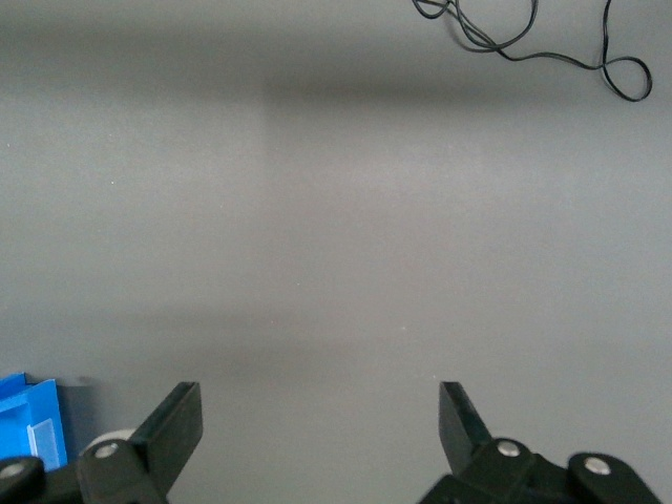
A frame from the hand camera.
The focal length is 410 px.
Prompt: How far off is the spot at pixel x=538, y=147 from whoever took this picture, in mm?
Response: The spot at pixel x=538, y=147 sits about 554 mm away.

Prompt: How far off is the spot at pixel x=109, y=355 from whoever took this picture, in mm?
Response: The spot at pixel x=109, y=355 sits about 586 mm away.

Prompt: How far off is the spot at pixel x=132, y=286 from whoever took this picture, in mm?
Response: The spot at pixel x=132, y=286 sits about 575 mm away.

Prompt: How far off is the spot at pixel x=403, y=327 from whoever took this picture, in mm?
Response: The spot at pixel x=403, y=327 sits about 581 mm away.

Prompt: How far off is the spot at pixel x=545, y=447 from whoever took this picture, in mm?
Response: The spot at pixel x=545, y=447 sits about 601 mm away.

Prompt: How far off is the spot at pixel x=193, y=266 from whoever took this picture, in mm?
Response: The spot at pixel x=193, y=266 sits about 572 mm away.

